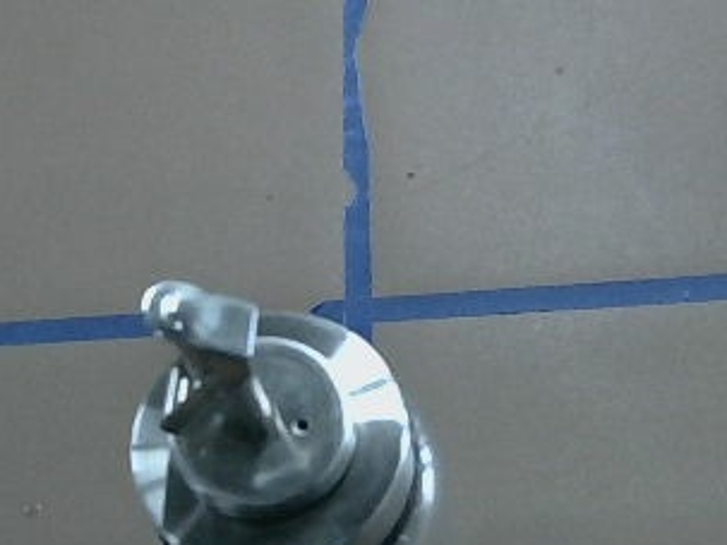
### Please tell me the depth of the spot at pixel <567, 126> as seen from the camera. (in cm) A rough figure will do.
43 cm

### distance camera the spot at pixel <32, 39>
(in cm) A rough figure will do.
48 cm

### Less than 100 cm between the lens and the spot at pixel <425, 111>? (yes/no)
yes

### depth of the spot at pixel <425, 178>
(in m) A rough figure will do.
0.43 m

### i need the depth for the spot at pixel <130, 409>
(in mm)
388 mm

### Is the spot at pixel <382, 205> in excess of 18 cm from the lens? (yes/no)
yes

